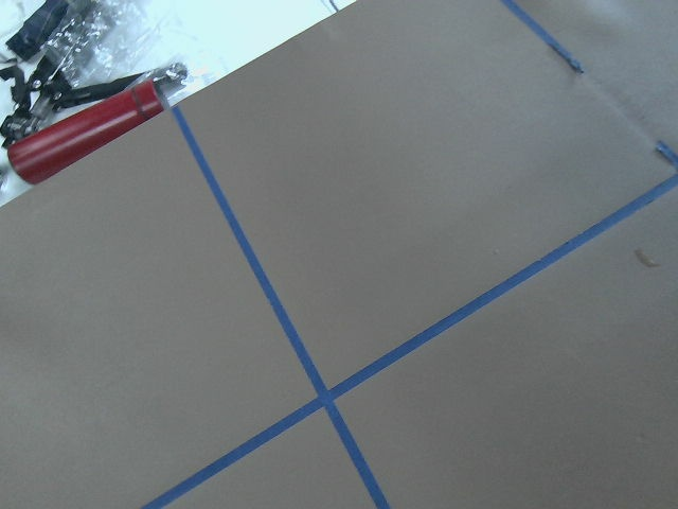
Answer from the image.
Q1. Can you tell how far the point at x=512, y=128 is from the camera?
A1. 20.4 in

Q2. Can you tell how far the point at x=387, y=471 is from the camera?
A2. 16.4 in

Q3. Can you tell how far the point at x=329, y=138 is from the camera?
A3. 21.6 in

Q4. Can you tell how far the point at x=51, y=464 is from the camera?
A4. 18.3 in

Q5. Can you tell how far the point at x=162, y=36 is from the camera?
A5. 31.3 in

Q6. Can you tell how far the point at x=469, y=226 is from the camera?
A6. 19.1 in

